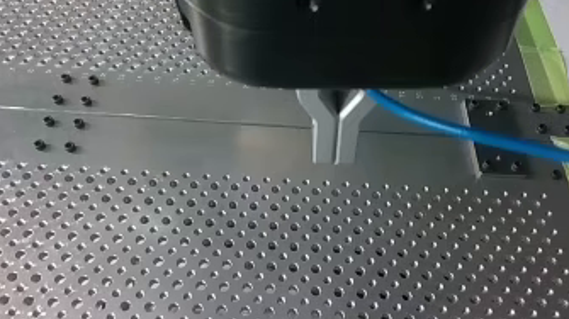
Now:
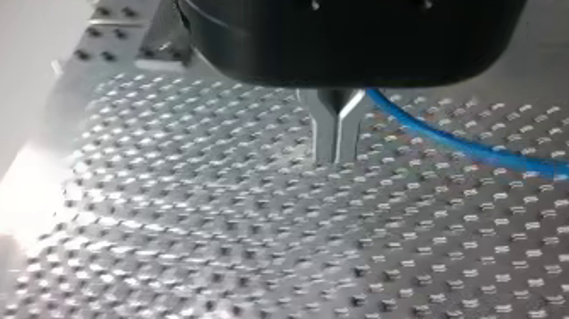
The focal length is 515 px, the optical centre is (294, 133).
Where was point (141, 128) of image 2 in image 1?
out of view
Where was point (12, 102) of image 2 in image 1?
out of view
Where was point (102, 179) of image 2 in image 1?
out of view
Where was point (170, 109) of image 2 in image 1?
out of view
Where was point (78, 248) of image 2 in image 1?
out of view
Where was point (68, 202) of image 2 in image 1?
out of view
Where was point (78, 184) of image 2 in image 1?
out of view
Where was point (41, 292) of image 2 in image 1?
out of view
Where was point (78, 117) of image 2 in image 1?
out of view
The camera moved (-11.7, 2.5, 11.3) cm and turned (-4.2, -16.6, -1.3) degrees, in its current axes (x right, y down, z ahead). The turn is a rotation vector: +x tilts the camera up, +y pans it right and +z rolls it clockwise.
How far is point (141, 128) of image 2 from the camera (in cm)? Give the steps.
Match in image 1: out of view, so can't triangulate
Depth ≈ 45.7 cm
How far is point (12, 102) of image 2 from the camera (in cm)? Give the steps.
Match in image 1: out of view, so can't triangulate
Depth ≈ 52.4 cm
